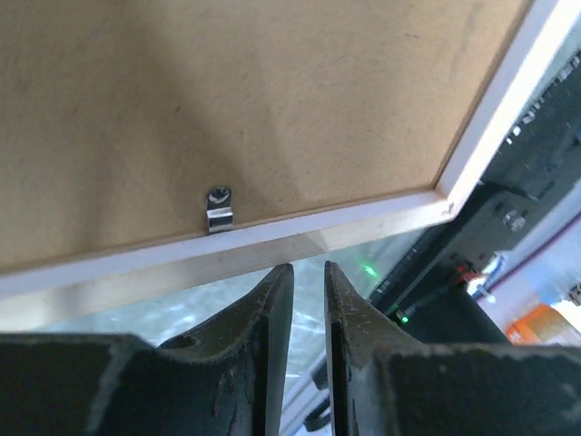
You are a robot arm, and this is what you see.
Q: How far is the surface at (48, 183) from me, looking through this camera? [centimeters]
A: about 10.8 cm
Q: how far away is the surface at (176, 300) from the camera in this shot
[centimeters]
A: about 16.4 cm
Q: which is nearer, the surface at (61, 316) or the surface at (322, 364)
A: the surface at (61, 316)
